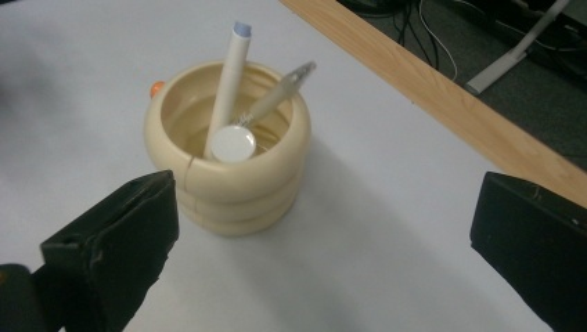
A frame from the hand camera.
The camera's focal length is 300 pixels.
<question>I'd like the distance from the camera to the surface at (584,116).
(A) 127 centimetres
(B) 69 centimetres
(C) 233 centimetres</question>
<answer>A</answer>
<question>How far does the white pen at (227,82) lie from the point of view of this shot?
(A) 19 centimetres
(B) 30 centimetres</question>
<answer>A</answer>
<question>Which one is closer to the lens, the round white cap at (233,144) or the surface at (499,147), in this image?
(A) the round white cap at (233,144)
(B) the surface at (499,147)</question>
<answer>A</answer>
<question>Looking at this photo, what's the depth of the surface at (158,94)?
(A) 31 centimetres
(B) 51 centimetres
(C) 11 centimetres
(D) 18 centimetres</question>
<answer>D</answer>
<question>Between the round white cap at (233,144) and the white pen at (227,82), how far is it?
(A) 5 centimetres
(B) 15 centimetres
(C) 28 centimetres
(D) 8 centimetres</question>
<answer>A</answer>
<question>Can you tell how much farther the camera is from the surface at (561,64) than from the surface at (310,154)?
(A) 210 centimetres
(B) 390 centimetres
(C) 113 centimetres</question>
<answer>C</answer>
